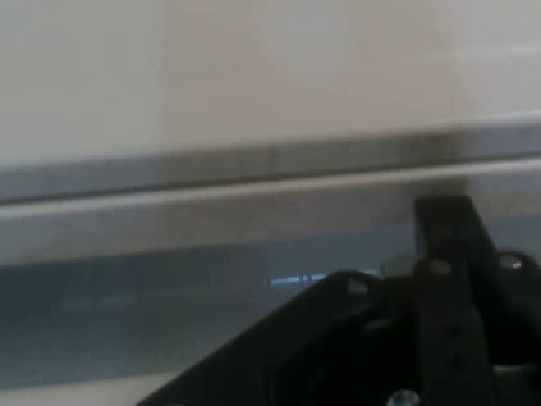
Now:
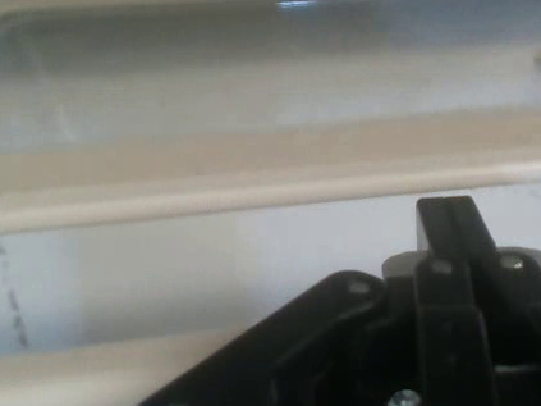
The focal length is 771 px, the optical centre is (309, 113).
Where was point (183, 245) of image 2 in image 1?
out of view
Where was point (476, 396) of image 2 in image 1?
on the gripper
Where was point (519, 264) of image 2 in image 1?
on the gripper
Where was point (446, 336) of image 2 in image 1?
on the gripper
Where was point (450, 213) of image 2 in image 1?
on the gripper
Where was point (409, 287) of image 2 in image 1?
on the gripper
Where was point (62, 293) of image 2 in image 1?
out of view
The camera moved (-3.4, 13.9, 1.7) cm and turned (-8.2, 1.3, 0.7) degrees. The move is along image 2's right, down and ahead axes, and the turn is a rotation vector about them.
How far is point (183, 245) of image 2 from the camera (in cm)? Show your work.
In image 1: out of view, so can't triangulate
Depth by eye ~ 36.1 cm
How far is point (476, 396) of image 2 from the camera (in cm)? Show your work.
In image 1: it moves with the camera, so can't triangulate
Depth by eye ~ 9.7 cm
